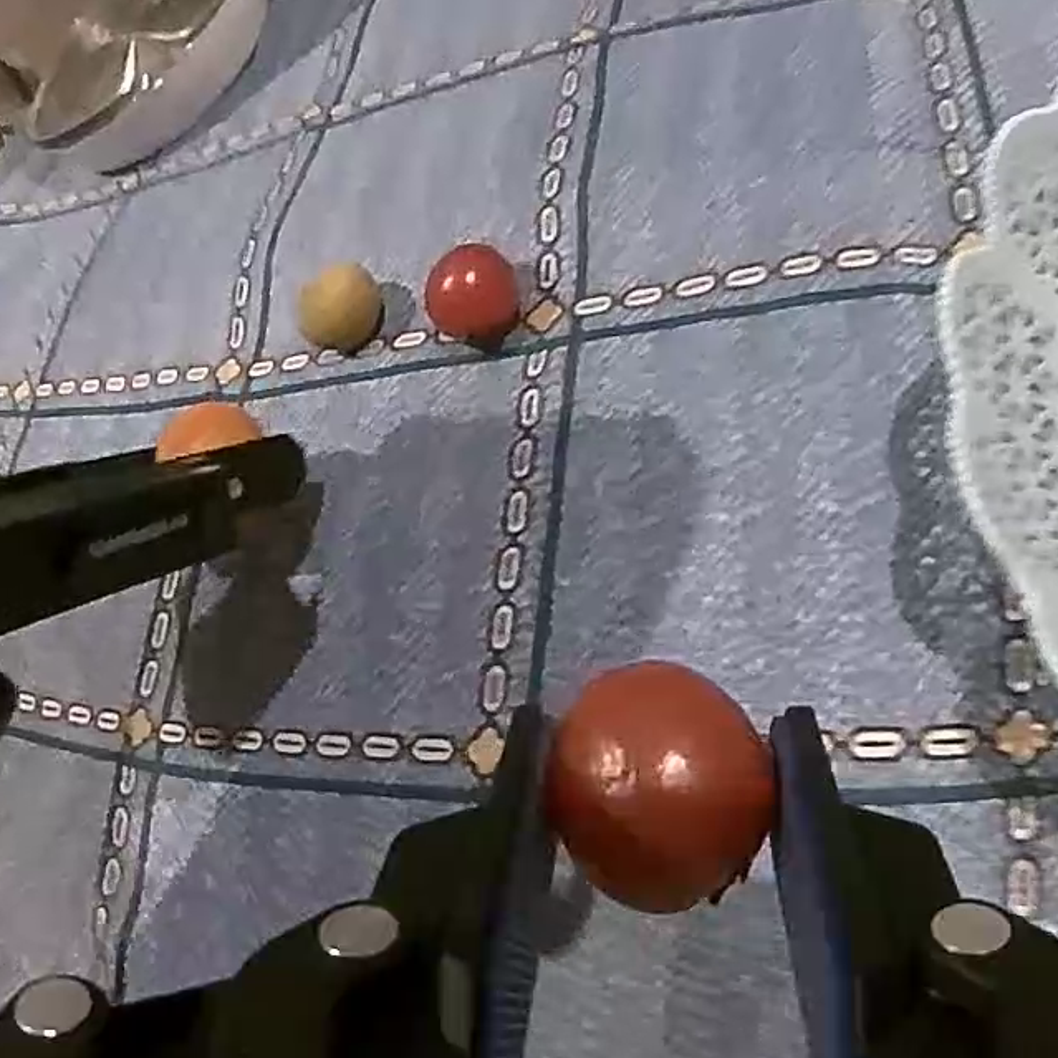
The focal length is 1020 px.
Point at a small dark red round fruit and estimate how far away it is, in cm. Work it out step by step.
Pixel: (661, 779)
Opposite edges: (563, 713), (749, 860)
Span in pixels = sqrt((749 - 563)^2 + (860 - 713)^2) = 237 px
Actual span ≈ 2.7 cm
Distance = focal length * actual span / span in pixels = 1020 * 2.7 / 237 = 11.6 cm
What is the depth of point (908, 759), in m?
0.210
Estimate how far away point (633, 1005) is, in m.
0.203
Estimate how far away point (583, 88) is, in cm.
34.0
